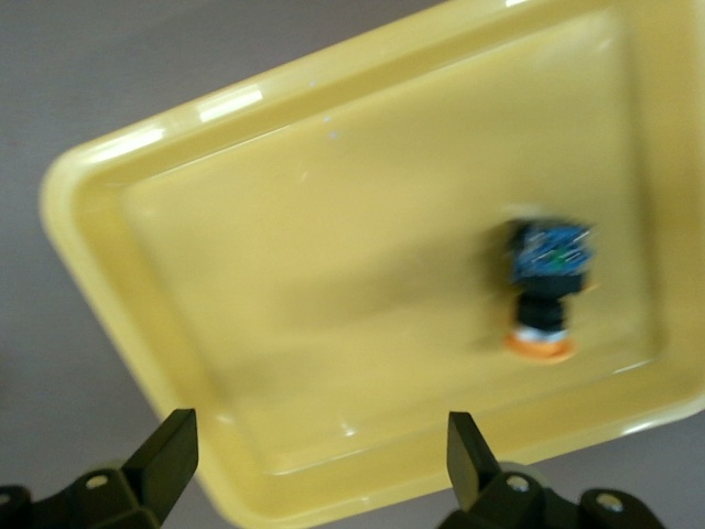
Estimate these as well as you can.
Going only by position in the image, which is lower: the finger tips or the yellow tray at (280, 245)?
the finger tips
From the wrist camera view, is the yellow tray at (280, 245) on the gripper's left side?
yes
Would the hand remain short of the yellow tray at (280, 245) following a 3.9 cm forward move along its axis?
yes
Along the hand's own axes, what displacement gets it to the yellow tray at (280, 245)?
3.2 cm left / 6.2 cm up / 9.2 cm forward
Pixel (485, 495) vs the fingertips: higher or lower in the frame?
lower
